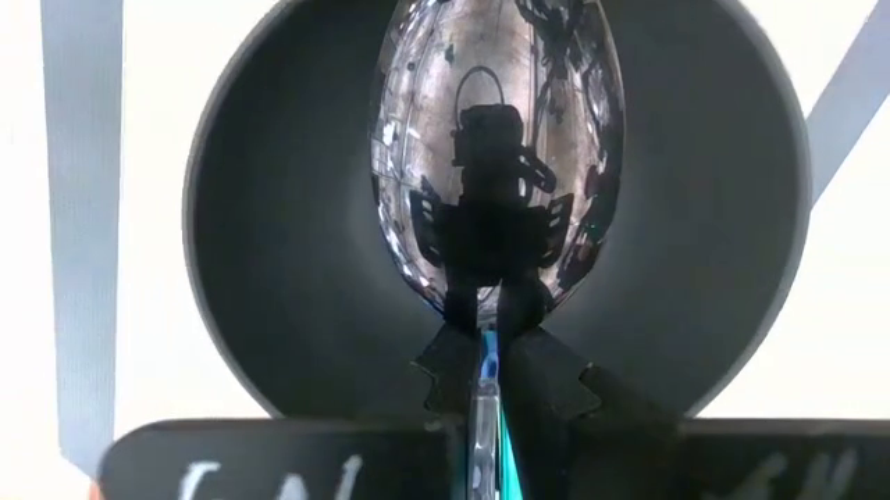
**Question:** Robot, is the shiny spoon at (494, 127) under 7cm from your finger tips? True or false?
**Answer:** true

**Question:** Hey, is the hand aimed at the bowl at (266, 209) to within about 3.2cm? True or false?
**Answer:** false

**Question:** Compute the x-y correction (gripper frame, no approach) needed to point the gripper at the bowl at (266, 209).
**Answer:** The gripper should go 0.060m left and 0.025m up.

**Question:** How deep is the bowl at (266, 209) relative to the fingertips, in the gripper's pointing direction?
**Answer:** 0.022m more.

